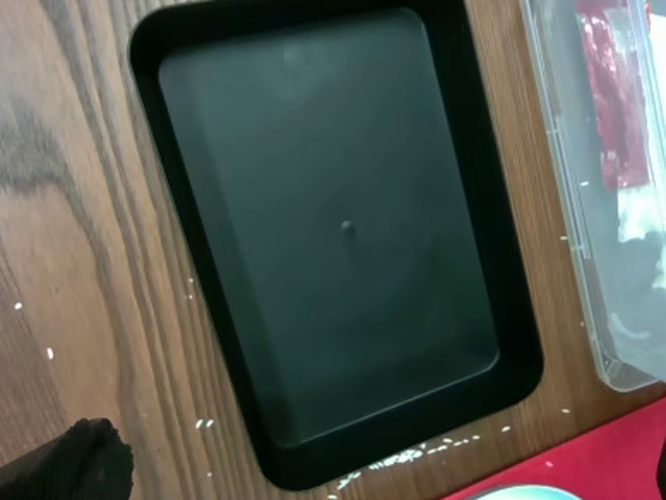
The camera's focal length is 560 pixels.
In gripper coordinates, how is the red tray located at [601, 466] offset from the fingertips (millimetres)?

right by 160, down by 263, forward by 240

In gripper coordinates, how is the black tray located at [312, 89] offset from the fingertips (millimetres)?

left by 50, up by 12, forward by 277

